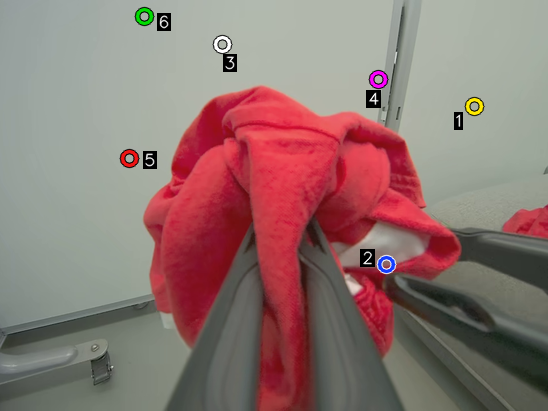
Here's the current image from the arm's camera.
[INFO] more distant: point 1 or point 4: Point 1.
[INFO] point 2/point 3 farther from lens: Point 3.
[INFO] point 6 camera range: 17.9 inches.
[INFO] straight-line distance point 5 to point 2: 21.9 inches.
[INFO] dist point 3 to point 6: 5.5 inches.
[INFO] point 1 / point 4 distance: 16.1 inches.
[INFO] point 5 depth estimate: 21.4 inches.
